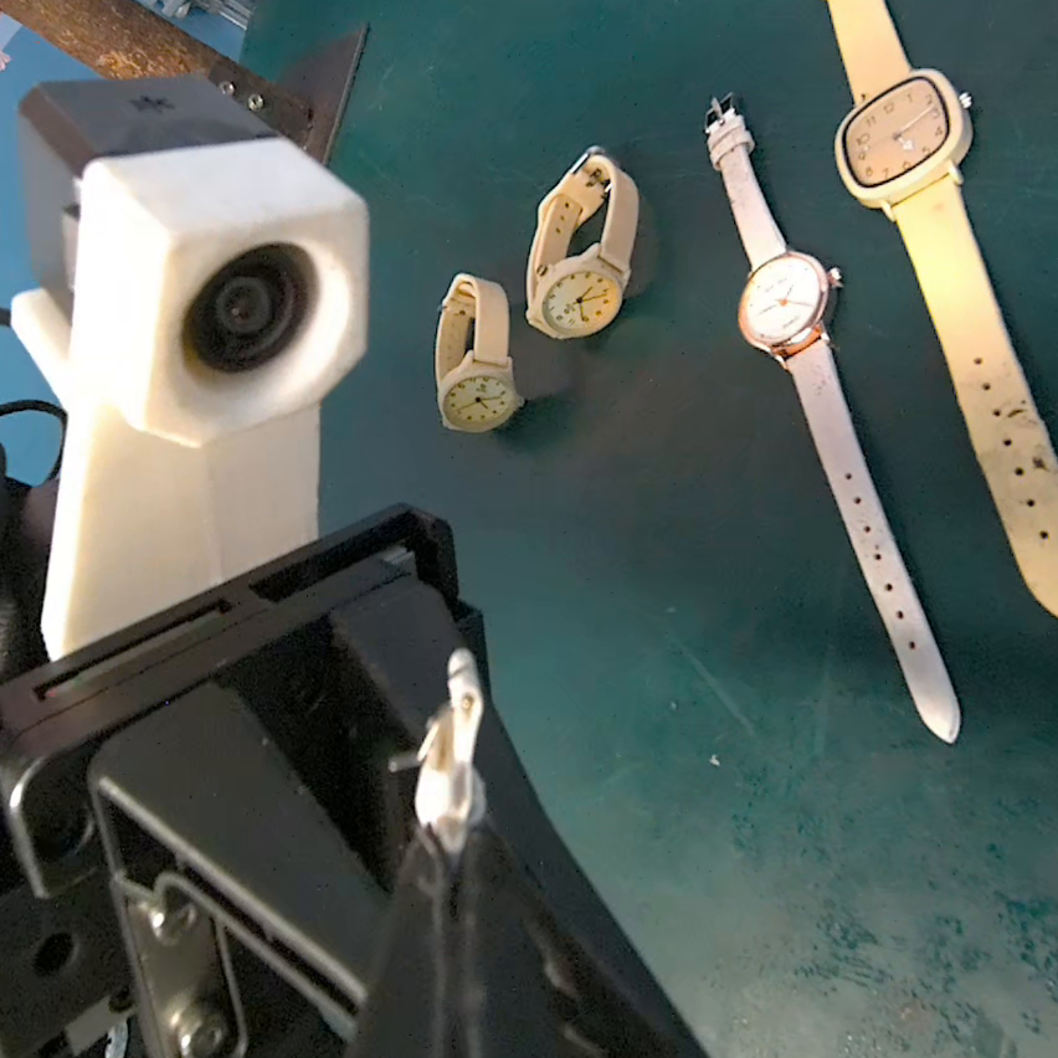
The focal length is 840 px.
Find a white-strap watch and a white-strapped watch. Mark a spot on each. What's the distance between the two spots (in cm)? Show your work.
White-strap watch: at (574, 284), depth ≈ 31.4 cm
White-strapped watch: at (904, 134), depth ≈ 24.7 cm
Gap across the image ≈ 9.2 cm
Depth gap = 31.4 - 24.7 = 6.7 cm
Straight-line distance = sqrt(gap across the image^2 + depth gap^2) = sqrt(9.2^2 + 6.7^2) = 11.4 cm
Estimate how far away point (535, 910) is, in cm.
10.1
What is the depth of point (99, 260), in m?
0.12
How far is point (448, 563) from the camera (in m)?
0.16
